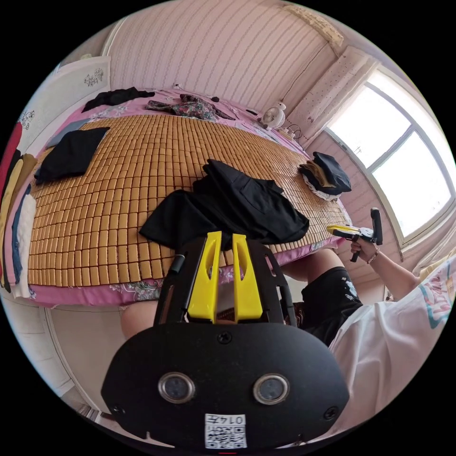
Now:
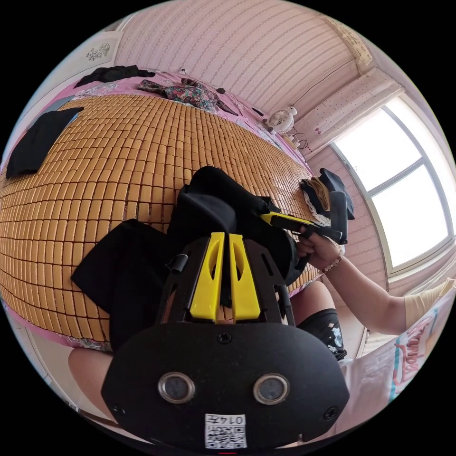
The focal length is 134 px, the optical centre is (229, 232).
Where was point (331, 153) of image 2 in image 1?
[327, 138]
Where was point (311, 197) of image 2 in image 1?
[309, 178]
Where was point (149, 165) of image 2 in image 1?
[183, 164]
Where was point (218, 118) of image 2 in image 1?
[220, 126]
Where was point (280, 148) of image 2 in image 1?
[276, 142]
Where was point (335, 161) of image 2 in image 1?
[331, 145]
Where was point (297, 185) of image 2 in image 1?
[296, 170]
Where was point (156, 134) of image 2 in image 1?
[180, 144]
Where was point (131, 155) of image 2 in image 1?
[168, 159]
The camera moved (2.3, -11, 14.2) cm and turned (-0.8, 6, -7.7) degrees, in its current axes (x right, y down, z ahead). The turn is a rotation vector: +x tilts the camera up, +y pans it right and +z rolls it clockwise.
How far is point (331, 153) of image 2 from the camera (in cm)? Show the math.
Same point in image 1: (327, 138)
Lens distortion: too large to triangulate
Estimated depth ≈ 145.6 cm
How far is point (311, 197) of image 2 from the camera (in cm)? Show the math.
Same point in image 1: (309, 178)
Lens distortion: too large to triangulate
Estimated depth ≈ 74.5 cm
